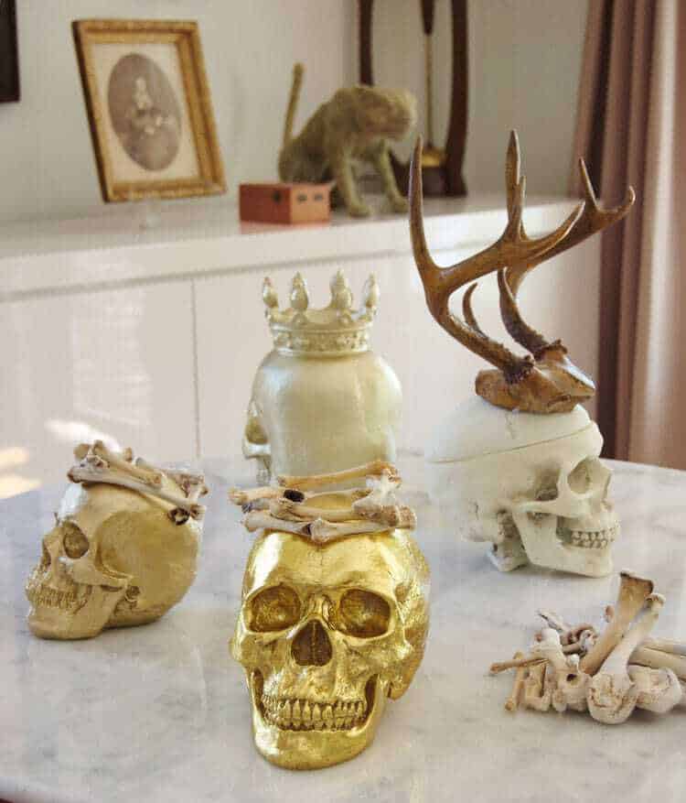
Input: Please, the length of the pile of bone at pixel (327, 517), in m? Tell me briefly.
Output: Somewhere around 0.13 m.
Input: how long is the framed portrait photograph at pixel (149, 109) actually, not in the image
Answer in m. Tell me briefly.
Output: Roughly 0.30 m.
Input: What distance separates the framed portrait photograph at pixel (149, 109) from the camera, in m? Answer in a sentence.
Output: It's about 3.02 m away.
Input: Measure the width of the framed portrait photograph at pixel (149, 109) from the image. Answer in m. Answer in a sentence.
Output: It measures about 0.20 m.
Input: Teleop here, how wide is the antler at pixel (511, 268) so I can set the jaws, in m? Tell me briefly.
Output: Approximately 0.26 m.
